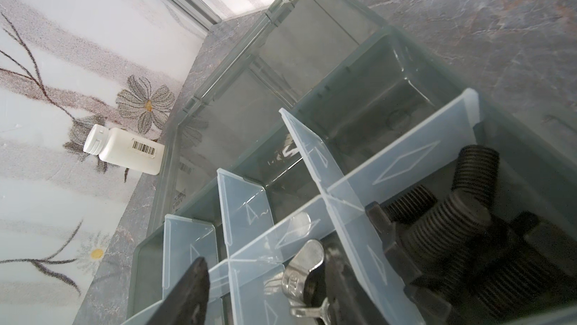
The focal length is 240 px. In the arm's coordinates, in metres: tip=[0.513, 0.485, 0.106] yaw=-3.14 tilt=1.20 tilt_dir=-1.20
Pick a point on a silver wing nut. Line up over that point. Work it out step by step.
Silver wing nut: at (306, 279)
Spot straight below the gripper: (358, 282)
Gap right in the picture ≈ -0.024 m
Gap up in the picture ≈ 0.002 m
Picture right, in the arm's axes = (cos(yaw), sin(yaw)) = (cos(-3.14), sin(-3.14)) = (-1.000, -0.002)
Picture up, in the arm's axes = (-sin(yaw), cos(yaw)) = (0.002, -1.000)
Move = gap right · picture right + gap up · picture up = -0.024 · (-1.000, -0.002) + 0.002 · (0.002, -1.000) = (0.024, -0.002) m
New position = tip + move = (0.513, 0.485) + (0.024, -0.002) = (0.537, 0.483) m
Distance to move = √(0.024² + (-0.002)²) = 0.024 m
Already lined up (within 0.02 m)? 0.024 ≥ 0.02, so no
